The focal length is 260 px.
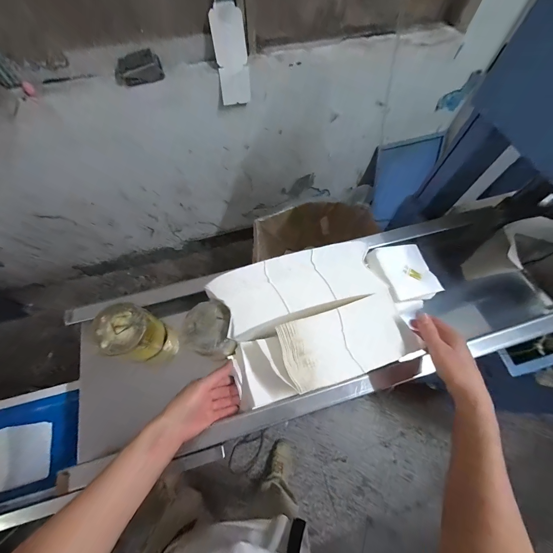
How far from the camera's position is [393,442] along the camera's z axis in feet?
4.171

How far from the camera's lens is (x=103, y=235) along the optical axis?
1.392 meters

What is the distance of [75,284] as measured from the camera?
1.568 metres

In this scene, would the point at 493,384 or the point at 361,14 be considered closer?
the point at 493,384

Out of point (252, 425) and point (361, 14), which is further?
point (252, 425)

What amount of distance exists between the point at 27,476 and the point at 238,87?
49.20 inches

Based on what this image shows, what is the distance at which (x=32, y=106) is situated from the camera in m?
0.811

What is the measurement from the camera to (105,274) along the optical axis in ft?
5.225

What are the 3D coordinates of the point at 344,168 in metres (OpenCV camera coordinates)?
(0.387, -0.612, 1.449)

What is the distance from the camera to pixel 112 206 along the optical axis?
4.141 ft

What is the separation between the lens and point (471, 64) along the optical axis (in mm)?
1083

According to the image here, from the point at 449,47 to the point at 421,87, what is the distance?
150 mm

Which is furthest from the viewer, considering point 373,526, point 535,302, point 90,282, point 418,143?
point 90,282

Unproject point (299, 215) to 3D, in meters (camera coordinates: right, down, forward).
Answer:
(0.082, -0.222, 0.928)

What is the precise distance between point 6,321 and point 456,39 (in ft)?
8.761

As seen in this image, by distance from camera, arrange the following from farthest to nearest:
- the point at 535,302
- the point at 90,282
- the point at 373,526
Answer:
the point at 90,282, the point at 373,526, the point at 535,302

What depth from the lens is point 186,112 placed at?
3.446 feet

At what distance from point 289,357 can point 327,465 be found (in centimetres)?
116.3

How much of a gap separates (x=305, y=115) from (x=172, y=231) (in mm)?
945

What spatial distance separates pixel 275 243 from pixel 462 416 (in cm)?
72.1

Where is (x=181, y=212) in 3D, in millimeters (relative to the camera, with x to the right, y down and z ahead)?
(-520, -349, 1403)

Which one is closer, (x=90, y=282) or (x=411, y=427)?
(x=411, y=427)

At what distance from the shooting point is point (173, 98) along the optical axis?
0.994 metres
